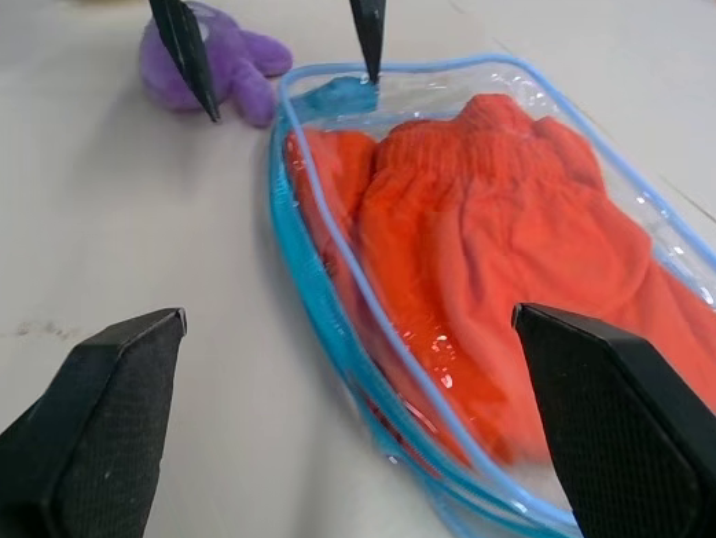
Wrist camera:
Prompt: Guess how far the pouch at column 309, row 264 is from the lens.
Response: 23.9 cm.

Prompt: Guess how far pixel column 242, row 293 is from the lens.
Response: 25.1 cm.

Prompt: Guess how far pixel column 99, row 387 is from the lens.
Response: 6.5 cm.

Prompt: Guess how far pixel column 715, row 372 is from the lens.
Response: 23.0 cm.

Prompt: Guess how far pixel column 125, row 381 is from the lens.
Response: 7.1 cm.

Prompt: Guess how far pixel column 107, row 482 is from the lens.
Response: 6.3 cm.

